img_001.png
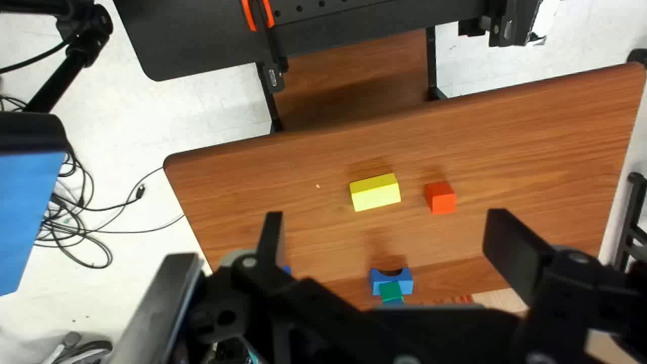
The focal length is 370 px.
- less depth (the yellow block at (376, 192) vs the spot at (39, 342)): The yellow block at (376, 192)
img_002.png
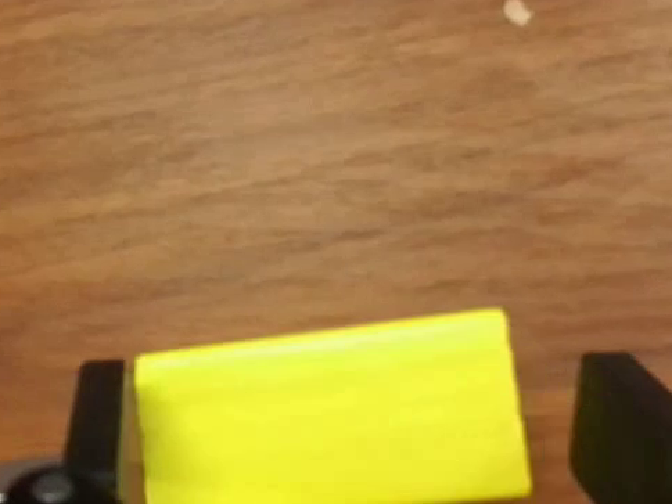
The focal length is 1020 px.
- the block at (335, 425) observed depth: 16.8 cm
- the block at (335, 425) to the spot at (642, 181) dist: 7.7 cm
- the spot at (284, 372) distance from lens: 16.9 cm
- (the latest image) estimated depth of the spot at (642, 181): 20.0 cm
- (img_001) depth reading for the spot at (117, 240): 152.2 cm
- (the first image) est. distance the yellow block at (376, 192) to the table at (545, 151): 22.8 cm
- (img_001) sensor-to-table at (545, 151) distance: 48.3 cm
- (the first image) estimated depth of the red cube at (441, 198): 48.0 cm
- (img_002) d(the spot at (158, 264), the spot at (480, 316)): 6.9 cm
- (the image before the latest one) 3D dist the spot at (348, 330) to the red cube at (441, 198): 42.8 cm
